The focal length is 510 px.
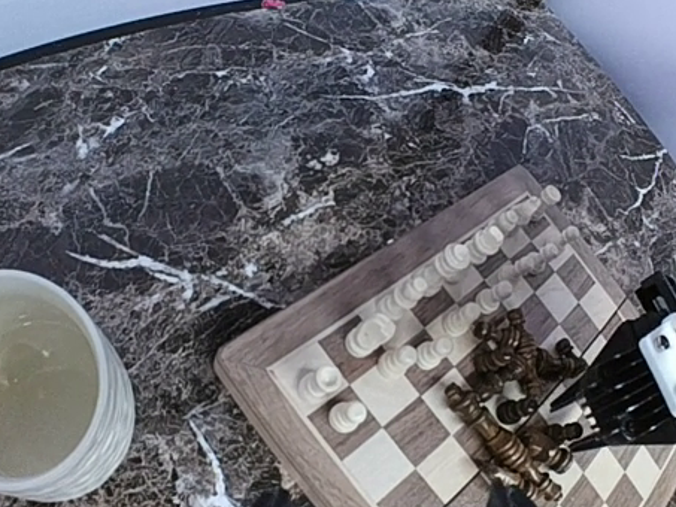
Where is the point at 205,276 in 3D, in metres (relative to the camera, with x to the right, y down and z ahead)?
(-0.080, 0.014, 0.304)

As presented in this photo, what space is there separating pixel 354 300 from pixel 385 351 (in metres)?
0.04

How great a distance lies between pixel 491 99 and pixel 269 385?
35.1cm

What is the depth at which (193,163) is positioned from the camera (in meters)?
0.34

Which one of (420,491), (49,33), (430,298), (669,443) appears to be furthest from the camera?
(49,33)

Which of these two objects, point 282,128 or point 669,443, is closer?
point 669,443

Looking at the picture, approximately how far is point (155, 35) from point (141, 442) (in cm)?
30.5

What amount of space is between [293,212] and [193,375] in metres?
0.13

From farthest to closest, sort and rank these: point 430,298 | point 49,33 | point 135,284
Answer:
point 49,33
point 430,298
point 135,284

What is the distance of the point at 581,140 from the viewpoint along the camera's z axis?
49.0 centimetres

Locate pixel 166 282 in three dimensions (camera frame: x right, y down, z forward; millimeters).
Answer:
(-102, 17, 294)

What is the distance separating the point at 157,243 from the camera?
0.30 metres

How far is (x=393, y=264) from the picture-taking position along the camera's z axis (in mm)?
320

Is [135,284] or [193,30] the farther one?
[193,30]

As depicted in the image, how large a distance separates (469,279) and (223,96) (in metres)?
0.22

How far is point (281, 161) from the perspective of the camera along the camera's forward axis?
35.7cm

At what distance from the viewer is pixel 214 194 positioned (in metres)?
0.33

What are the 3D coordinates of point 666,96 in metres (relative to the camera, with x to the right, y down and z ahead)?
(0.451, -0.218, 0.584)

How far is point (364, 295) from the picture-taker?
304mm

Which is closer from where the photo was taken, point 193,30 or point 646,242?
point 193,30

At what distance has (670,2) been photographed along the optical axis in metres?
0.53

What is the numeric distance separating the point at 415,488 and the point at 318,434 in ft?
0.20

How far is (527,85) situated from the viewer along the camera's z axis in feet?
1.64
